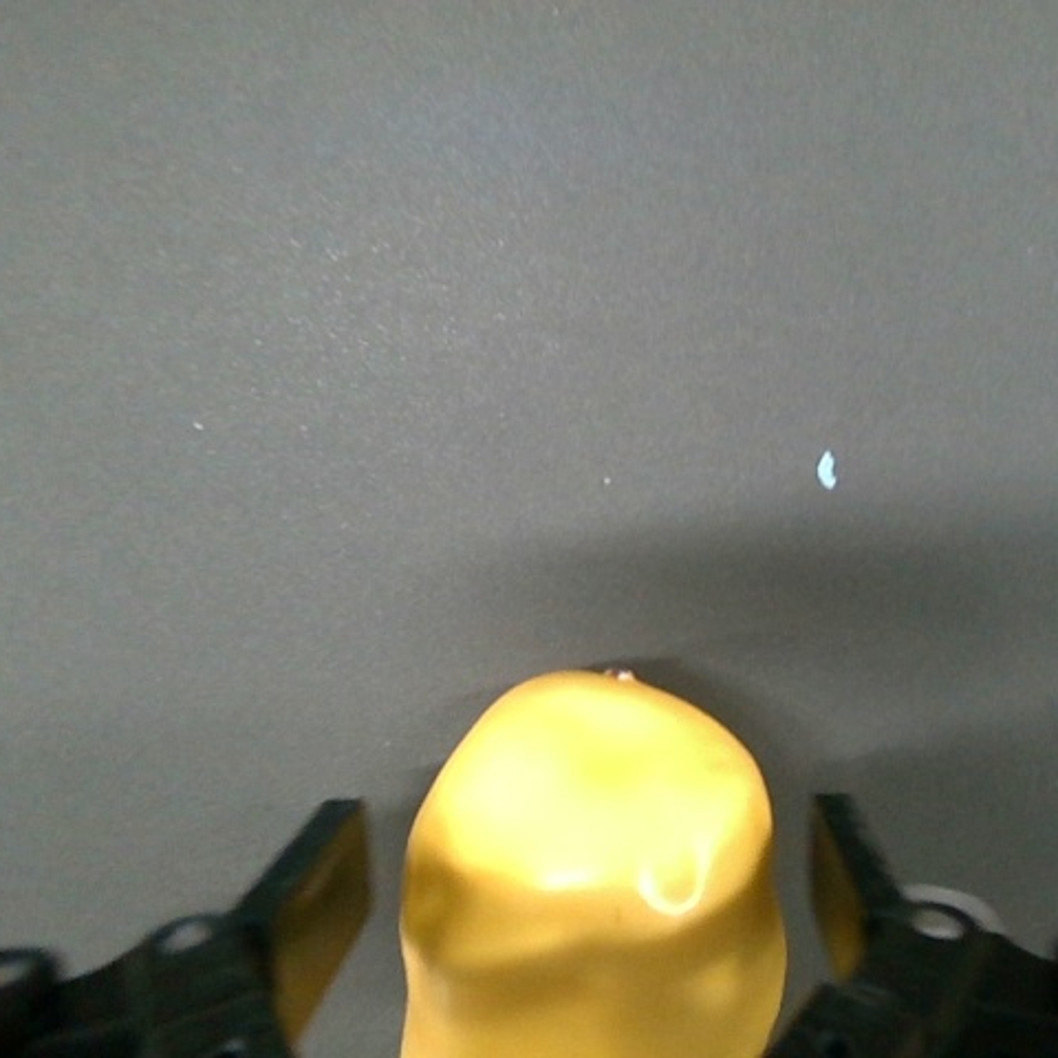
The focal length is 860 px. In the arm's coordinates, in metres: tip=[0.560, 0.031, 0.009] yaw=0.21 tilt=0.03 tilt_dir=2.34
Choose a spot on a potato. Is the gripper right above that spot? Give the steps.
Potato: pixel (596, 860)
Going straight down, the gripper lands at: (592, 861)
Offset right in the picture: about 0.003 m
Offset up in the picture: about 0.016 m
Picture right, in the arm's axes = (cos(yaw), sin(yaw)) = (cos(0.21), sin(0.21)) = (0.978, 0.208)
Picture up, in the arm's axes = (-sin(yaw), cos(yaw)) = (-0.208, 0.978)
Move = offset right * picture right + offset up * picture up = 0.003 * (0.978, 0.208) + 0.016 * (-0.208, 0.978) = (0.000, 0.016) m
New position = tip + move = (0.560, 0.031) + (0.000, 0.016) = (0.560, 0.047) m
Distance to move = sqrt(0.000^2 + 0.016^2) = 0.016 m
Lined up (within 0.02 m)? 0.016 < 0.02, so yes
